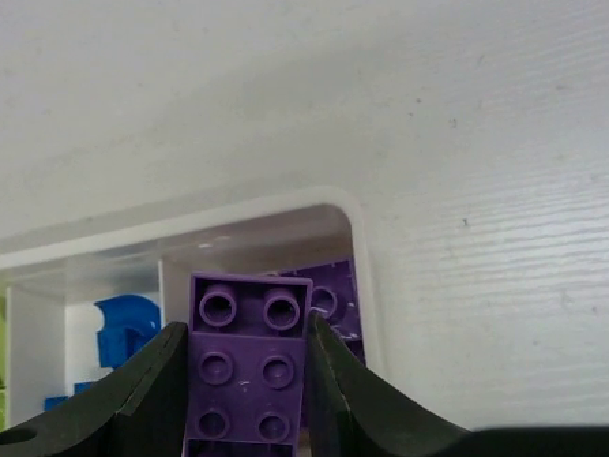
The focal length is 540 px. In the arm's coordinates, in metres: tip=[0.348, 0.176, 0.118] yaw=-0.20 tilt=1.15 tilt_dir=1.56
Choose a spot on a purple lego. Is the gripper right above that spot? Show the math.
Purple lego: pixel (247, 338)
Where the gripper would land: (248, 331)
Offset right in the picture: about 0.004 m
Offset up in the picture: about -0.002 m
Picture right, in the arm's axes = (cos(yaw), sin(yaw)) = (cos(-0.20), sin(-0.20)) = (0.980, -0.199)
Picture up, in the arm's axes = (-sin(yaw), cos(yaw)) = (0.199, 0.980)
Move = offset right * picture right + offset up * picture up = 0.004 * (0.980, -0.199) + (-0.002) * (0.199, 0.980) = (0.004, -0.003) m
Target = tip + move = (0.348, 0.176) + (0.004, -0.003) = (0.352, 0.173) m
Length of the move = sqrt(0.004^2 + (-0.003)^2) = 0.005 m
Lined up (within 0.02 m)? 0.005 < 0.02, so yes
